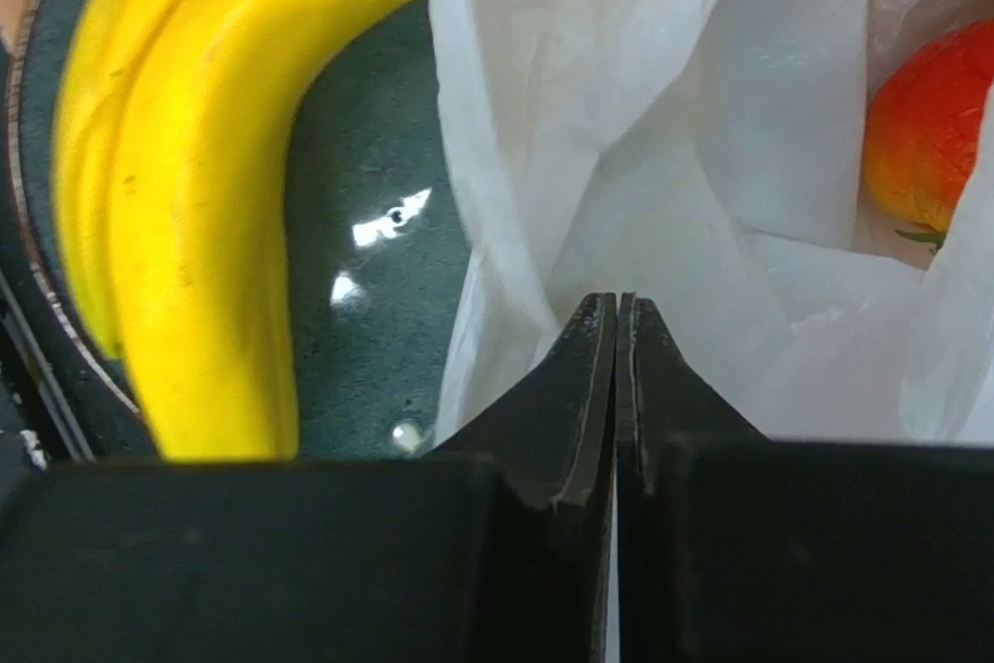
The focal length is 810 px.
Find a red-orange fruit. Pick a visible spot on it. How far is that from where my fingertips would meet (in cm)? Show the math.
Where the fingertips would meet: pixel (611, 313), depth ≈ 14.9 cm
Red-orange fruit: pixel (935, 138), depth ≈ 21.6 cm
Ahead = object depth − fingertip depth = 21.6 − 14.9 = 6.7 cm
Right of the fingertips ≈ 8.6 cm
Down from the fingertips ≈ -3.9 cm
Straight-line distance = √(ahead² + right² + down²) = √(6.7² + 8.6² + (-3.9)²) = 11.6 cm
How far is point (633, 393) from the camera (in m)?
0.096
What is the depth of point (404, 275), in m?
0.243
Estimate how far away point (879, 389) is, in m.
0.265
